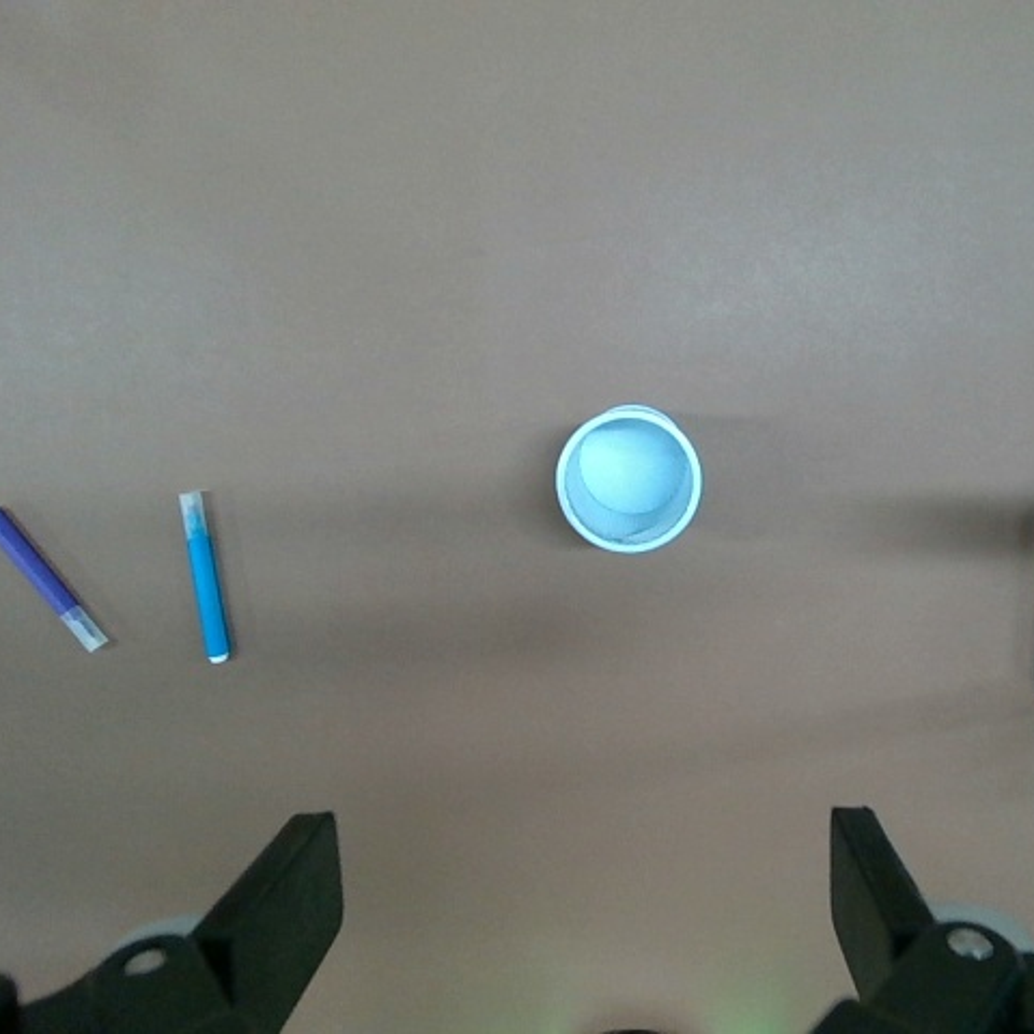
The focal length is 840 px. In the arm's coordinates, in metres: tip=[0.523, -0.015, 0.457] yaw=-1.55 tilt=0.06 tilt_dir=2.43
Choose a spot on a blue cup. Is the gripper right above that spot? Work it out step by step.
Blue cup: pixel (630, 481)
Spot straight below the gripper: (646, 501)
Gap right in the picture ≈ -0.012 m
Gap up in the picture ≈ 0.014 m
Picture right, in the arm's axes = (cos(yaw), sin(yaw)) = (cos(-1.55), sin(-1.55)) = (0.021, -1.000)
Picture up, in the arm's axes = (-sin(yaw), cos(yaw)) = (1.000, 0.021)
Move = gap right × picture right + gap up × picture up = -0.012 × (0.021, -1.000) + 0.014 × (1.000, 0.021) = (0.014, 0.012) m
Goal = tip + move = (0.523, -0.015) + (0.014, 0.012) = (0.537, -0.003) m
Length of the move = √(0.014² + 0.012²) = 0.018 m
Lined up (within 0.02 m)? 0.018 < 0.02, so yes
